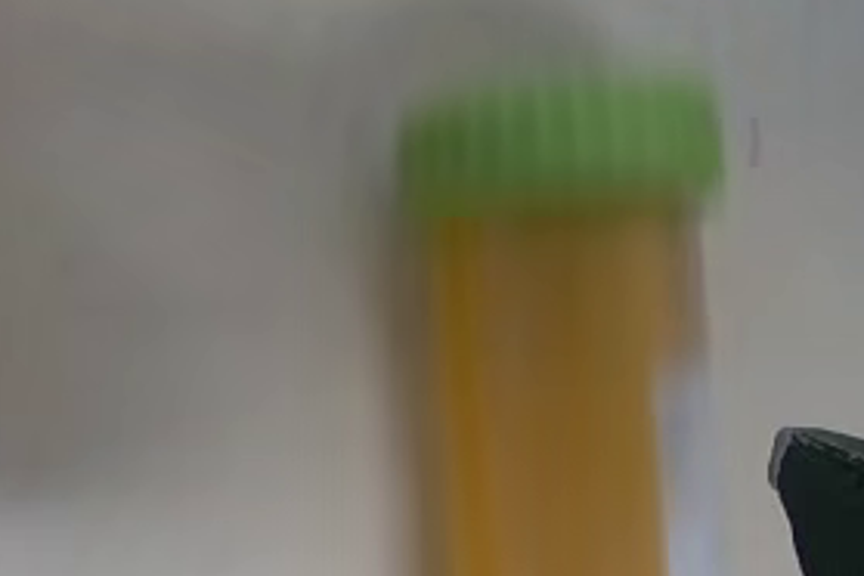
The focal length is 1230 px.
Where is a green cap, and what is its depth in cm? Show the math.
Location: (633, 134)
Edge pixels: (554, 80), (564, 210)
Apparent size = √((564 - 554)² + (210 - 80)²) = 130 px
Actual size ≈ 1.4 cm
Distance from the camera = focal length · actual size / apparent size = 1230 · 1.4 / 130 = 13.2 cm
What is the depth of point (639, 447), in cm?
13.4
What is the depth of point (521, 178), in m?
0.13
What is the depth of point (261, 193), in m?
0.15
